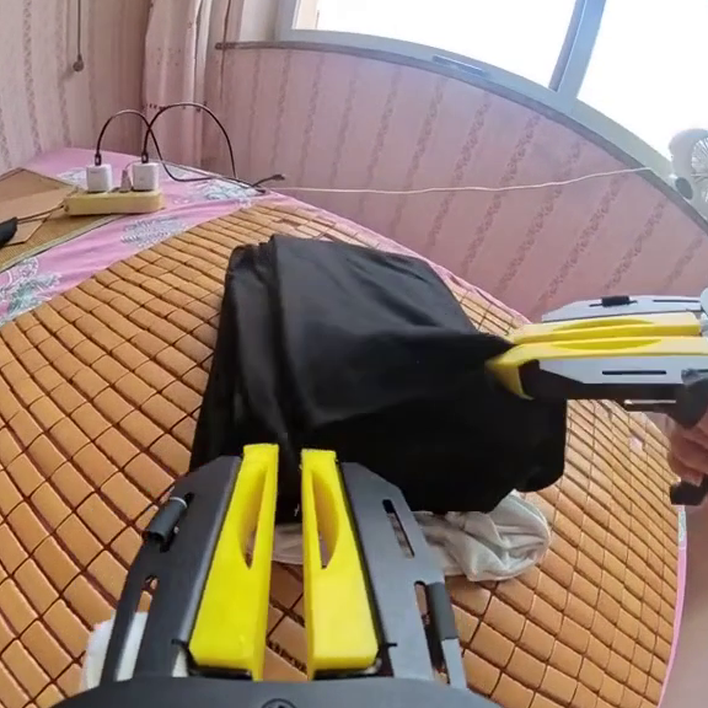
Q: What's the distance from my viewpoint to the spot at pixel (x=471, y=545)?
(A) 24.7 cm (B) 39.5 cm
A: (A)
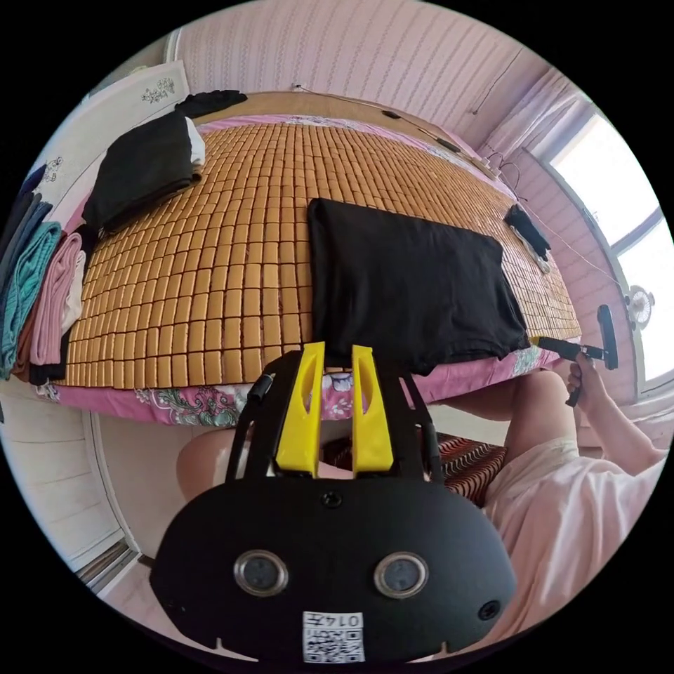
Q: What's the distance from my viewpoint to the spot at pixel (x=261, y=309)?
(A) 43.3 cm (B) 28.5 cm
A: (B)
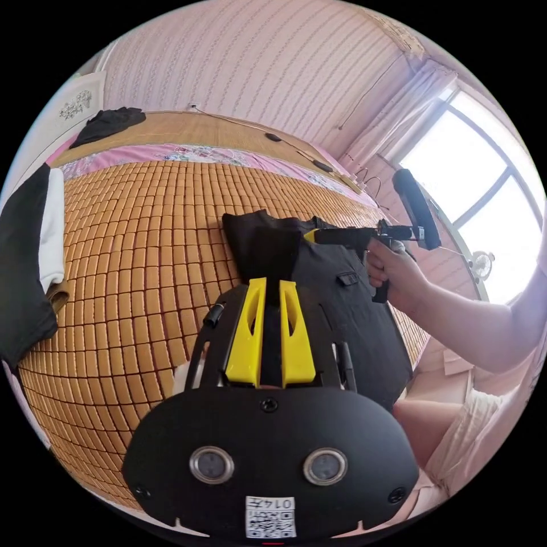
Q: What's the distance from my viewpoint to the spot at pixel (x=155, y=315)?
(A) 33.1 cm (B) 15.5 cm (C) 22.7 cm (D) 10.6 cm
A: (C)
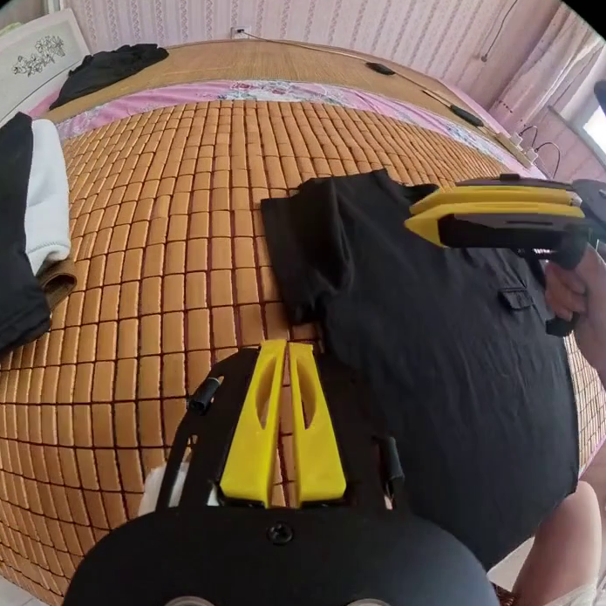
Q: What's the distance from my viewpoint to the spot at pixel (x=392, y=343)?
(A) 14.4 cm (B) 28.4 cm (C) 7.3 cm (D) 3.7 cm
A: (B)
